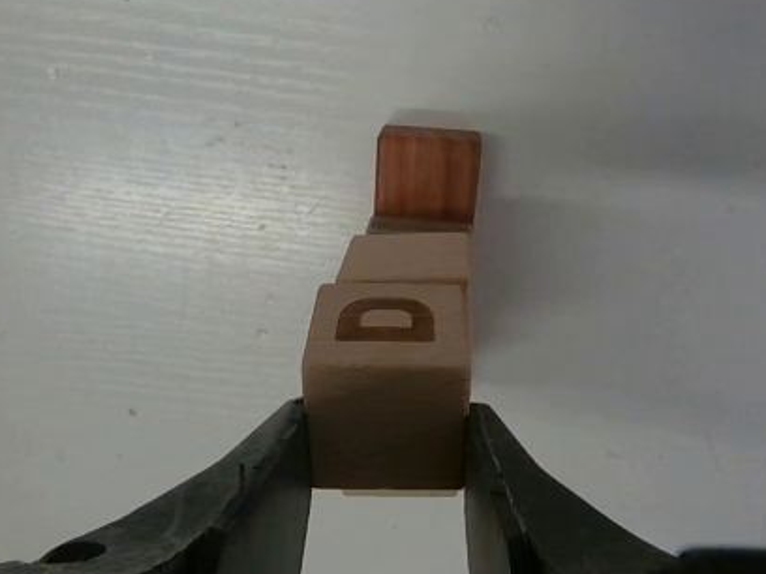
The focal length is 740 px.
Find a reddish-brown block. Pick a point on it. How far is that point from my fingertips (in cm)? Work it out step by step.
Where the fingertips would meet: at (388, 421), depth: about 14.9 cm
Reddish-brown block: at (428, 173), depth: about 21.1 cm
Forward = object depth - fingertip depth = 21.1 - 14.9 = 6.2 cm
Right of the fingertips: about 0.9 cm
Down from the fingertips: about -6.3 cm
Distance = sqrt(forward^2 + right^2 + down^2) = sqrt(6.2^2 + 0.9^2 + (-6.3)^2) = 8.9 cm
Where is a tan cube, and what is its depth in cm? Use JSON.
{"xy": [404, 256], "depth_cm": 17.5}
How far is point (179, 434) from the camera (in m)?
0.28
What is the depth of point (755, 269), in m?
0.23
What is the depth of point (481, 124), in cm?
21.7
